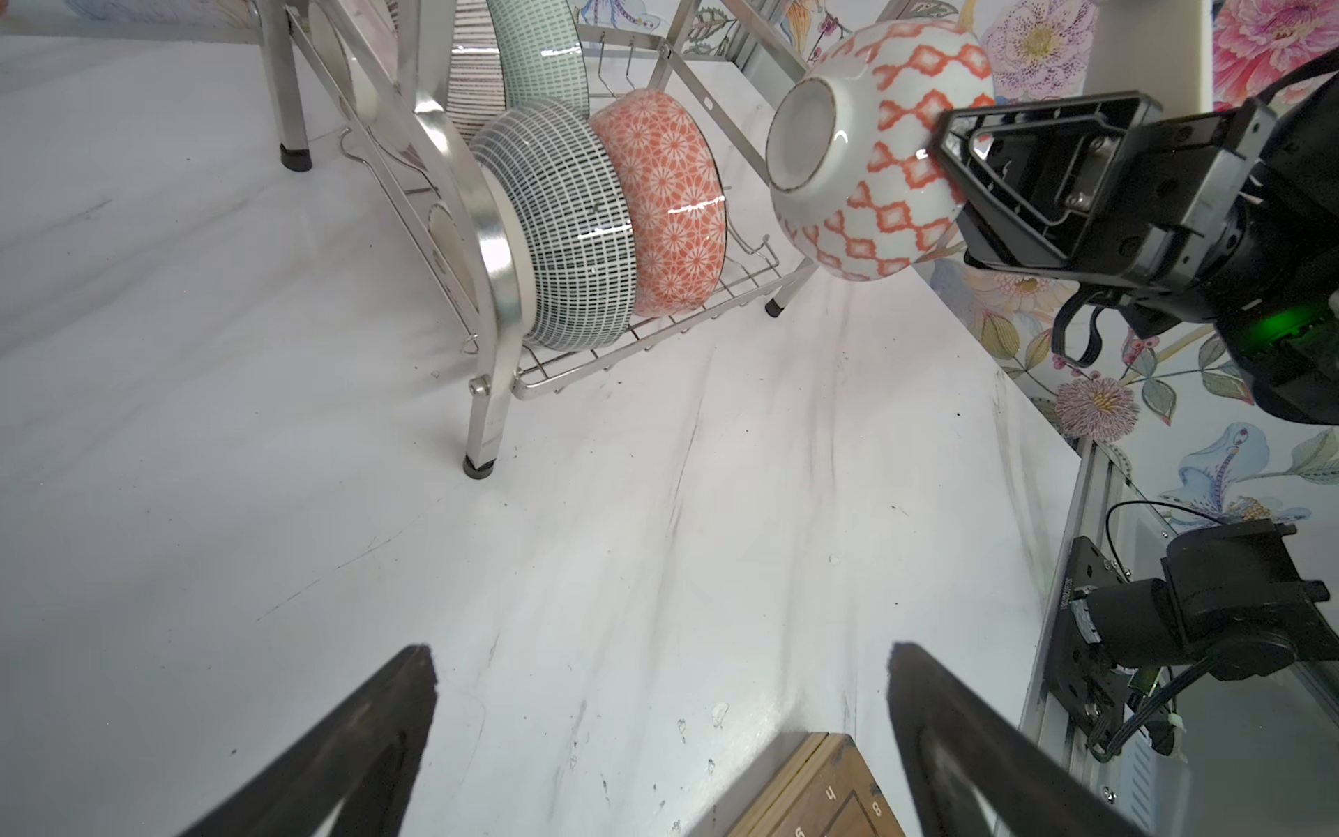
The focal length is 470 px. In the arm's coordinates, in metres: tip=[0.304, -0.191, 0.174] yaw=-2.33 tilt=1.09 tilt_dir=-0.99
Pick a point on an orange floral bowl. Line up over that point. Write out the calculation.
Orange floral bowl: pixel (648, 132)
Spot straight below the gripper: (518, 712)
Gap right in the picture ≈ 0.002 m
Gap up in the picture ≈ 0.214 m
Picture right, in the arm's axes = (cos(yaw), sin(yaw)) = (cos(-2.33), sin(-2.33)) = (-0.688, -0.725)
Picture up, in the arm's axes = (-sin(yaw), cos(yaw)) = (0.725, -0.688)
Move = gap right × picture right + gap up × picture up = 0.002 × (-0.688, -0.725) + 0.214 × (0.725, -0.688) = (0.154, -0.149) m
Goal = tip + move = (0.304, -0.191) + (0.154, -0.149) = (0.458, -0.340) m
Distance to move = √(0.154² + (-0.149)²) = 0.214 m
Lined up before moving (within 0.02 m)? 0.214 ≥ 0.02, so no
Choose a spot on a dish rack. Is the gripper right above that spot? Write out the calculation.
Dish rack: pixel (406, 62)
Spot straight below the gripper: (518, 712)
Gap right in the picture ≈ -0.087 m
Gap up in the picture ≈ 0.159 m
Picture right, in the arm's axes = (cos(yaw), sin(yaw)) = (cos(-2.33), sin(-2.33)) = (-0.688, -0.725)
Picture up, in the arm's axes = (-sin(yaw), cos(yaw)) = (0.725, -0.688)
Move = gap right × picture right + gap up × picture up = -0.087 × (-0.688, -0.725) + 0.159 × (0.725, -0.688) = (0.175, -0.046) m
Goal = tip + move = (0.304, -0.191) + (0.175, -0.046) = (0.479, -0.237) m
Distance to move = √(0.175² + (-0.046)²) = 0.181 m
Lined up (within 0.02 m)? 0.181 ≥ 0.02, so no
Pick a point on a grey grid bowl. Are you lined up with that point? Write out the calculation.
Grey grid bowl: pixel (537, 146)
Spot straight below the gripper: (518, 712)
Gap right in the picture ≈ -0.044 m (measured parallel to the ground, though from here the point appears right of the landing spot)
Gap up in the picture ≈ 0.176 m
Picture right, in the arm's axes = (cos(yaw), sin(yaw)) = (cos(-2.33), sin(-2.33)) = (-0.688, -0.725)
Picture up, in the arm's axes = (-sin(yaw), cos(yaw)) = (0.725, -0.688)
Move = gap right × picture right + gap up × picture up = -0.044 × (-0.688, -0.725) + 0.176 × (0.725, -0.688) = (0.158, -0.089) m
Goal = tip + move = (0.304, -0.191) + (0.158, -0.089) = (0.462, -0.280) m
Distance to move = √(0.158² + (-0.089)²) = 0.181 m
Lined up (within 0.02 m)? 0.181 ≥ 0.02, so no
